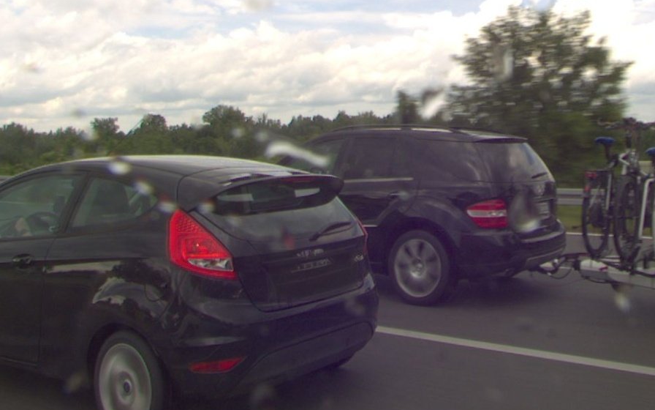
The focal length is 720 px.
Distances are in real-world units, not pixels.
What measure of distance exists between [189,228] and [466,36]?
1634 cm

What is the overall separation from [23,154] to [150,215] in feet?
179

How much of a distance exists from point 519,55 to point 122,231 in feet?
51.2

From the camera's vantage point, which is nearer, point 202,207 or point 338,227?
point 338,227

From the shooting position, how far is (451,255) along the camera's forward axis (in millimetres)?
3361

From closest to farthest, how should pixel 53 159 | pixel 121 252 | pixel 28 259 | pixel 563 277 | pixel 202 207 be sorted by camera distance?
1. pixel 202 207
2. pixel 121 252
3. pixel 28 259
4. pixel 563 277
5. pixel 53 159

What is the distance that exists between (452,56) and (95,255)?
633 inches

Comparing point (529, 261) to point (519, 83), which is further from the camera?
point (519, 83)

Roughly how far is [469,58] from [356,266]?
16336 mm

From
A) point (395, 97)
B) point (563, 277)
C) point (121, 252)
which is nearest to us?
point (121, 252)

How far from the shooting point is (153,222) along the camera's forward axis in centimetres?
486

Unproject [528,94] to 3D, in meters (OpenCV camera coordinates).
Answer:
(5.25, -2.75, 18.11)

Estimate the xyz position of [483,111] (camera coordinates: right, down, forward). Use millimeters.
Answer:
(4195, -2386, 18763)

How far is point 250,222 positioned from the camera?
4.15 metres

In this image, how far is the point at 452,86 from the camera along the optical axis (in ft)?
59.9

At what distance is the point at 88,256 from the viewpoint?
4242 mm

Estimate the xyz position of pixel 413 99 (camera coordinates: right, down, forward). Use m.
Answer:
(3.06, -3.57, 25.20)

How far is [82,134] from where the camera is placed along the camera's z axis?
1469 inches

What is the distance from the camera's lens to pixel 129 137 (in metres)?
43.9

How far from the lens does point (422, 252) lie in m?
3.24

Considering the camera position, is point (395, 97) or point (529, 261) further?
point (395, 97)

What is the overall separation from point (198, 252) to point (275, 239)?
1.57 feet

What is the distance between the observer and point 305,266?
10.5 feet
